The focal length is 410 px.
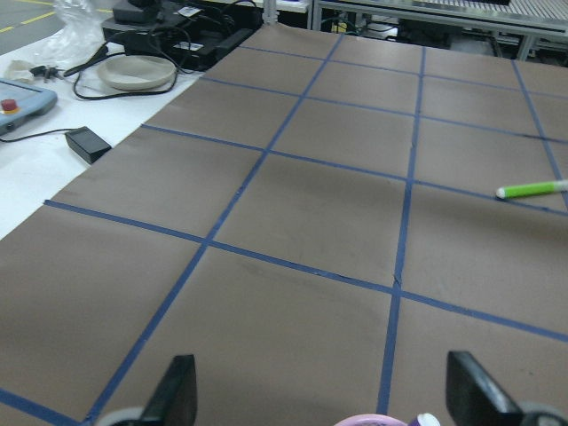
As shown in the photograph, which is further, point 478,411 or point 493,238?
point 493,238

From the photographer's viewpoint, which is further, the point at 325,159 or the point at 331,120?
the point at 331,120

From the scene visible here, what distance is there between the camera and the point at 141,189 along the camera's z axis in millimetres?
598

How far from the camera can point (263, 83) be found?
91.6 cm

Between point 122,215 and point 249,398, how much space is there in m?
0.308

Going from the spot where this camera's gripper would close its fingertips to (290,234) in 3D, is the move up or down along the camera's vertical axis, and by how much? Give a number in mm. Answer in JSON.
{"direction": "up", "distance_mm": 31}

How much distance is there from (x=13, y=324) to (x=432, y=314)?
0.440 m

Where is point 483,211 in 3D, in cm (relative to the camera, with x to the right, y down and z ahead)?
(28.8, -0.4, 60.3)

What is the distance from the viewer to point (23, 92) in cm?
91.9

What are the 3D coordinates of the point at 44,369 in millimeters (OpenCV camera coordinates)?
(-224, 144, 381)

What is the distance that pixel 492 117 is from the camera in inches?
33.40

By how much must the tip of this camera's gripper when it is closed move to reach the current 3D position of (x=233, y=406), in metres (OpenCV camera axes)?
(-0.059, 0.113, 0.205)

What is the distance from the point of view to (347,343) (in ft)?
1.381

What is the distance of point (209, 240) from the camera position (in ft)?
1.720

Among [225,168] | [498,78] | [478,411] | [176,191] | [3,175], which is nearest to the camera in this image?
[478,411]

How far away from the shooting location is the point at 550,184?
2.114 ft

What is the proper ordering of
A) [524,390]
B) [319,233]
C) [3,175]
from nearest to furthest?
1. [524,390]
2. [319,233]
3. [3,175]

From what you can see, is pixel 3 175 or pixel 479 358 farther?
pixel 3 175

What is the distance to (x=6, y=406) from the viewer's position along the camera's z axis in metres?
0.353

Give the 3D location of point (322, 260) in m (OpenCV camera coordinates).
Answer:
(0.045, 0.057, 0.509)

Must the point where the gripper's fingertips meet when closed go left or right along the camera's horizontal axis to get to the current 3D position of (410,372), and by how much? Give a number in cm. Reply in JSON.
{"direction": "right", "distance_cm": 10.8}

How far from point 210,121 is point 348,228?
0.365 meters

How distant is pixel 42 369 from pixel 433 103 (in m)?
0.836

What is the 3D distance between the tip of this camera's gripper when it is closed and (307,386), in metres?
0.246

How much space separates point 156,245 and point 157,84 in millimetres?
645

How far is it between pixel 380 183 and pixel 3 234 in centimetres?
56.9

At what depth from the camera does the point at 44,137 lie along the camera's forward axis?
822mm
